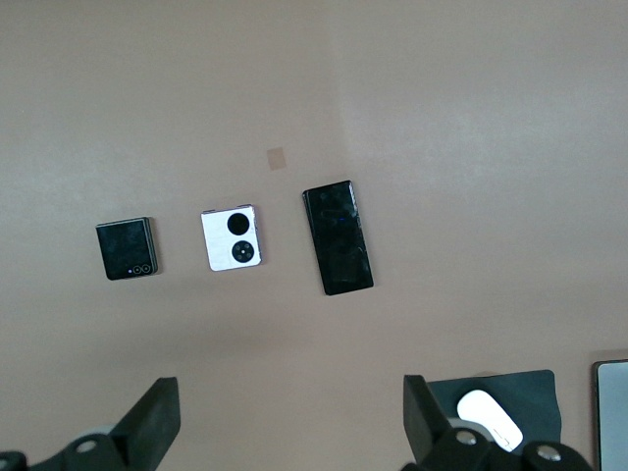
Q1. If I'm looking into the lens and want the small lilac phone at column 233, row 239 moved next to the long slim black phone at column 338, row 237, do I move it to my left or right?
[A] left
[B] right
A1. [A]

Q2. Should a gripper that must stay clear of the long slim black phone at column 338, row 237 avoid moving right from the small lilac phone at column 233, row 239, as seen by the camera?
[A] no
[B] yes
A2. [B]

